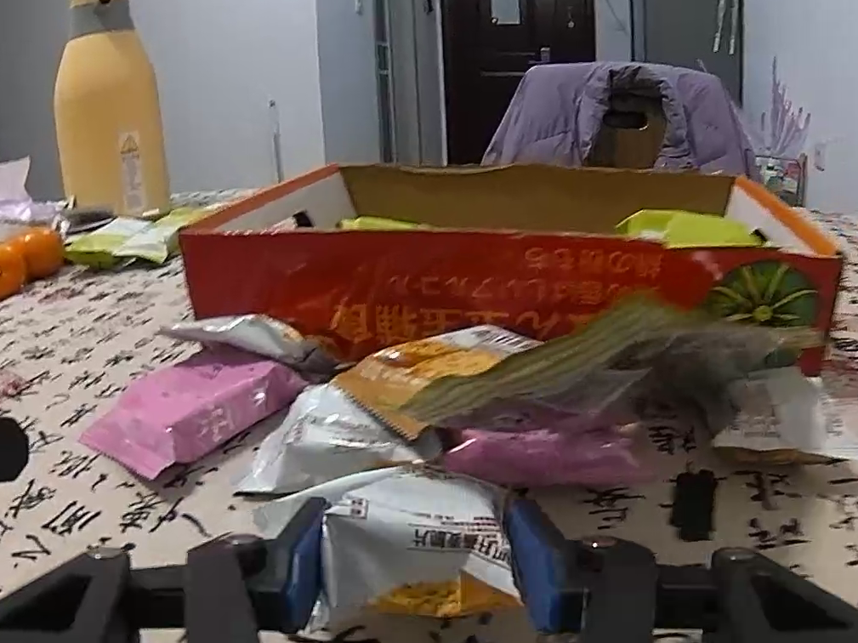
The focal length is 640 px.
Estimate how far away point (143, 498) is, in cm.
21.9
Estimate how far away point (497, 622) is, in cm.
16.3
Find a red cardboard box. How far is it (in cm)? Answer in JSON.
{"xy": [520, 251], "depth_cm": 26.7}
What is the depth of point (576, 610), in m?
0.087
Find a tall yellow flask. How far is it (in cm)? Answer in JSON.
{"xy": [110, 132], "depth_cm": 64.9}
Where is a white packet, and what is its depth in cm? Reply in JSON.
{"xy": [407, 543], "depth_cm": 13.1}
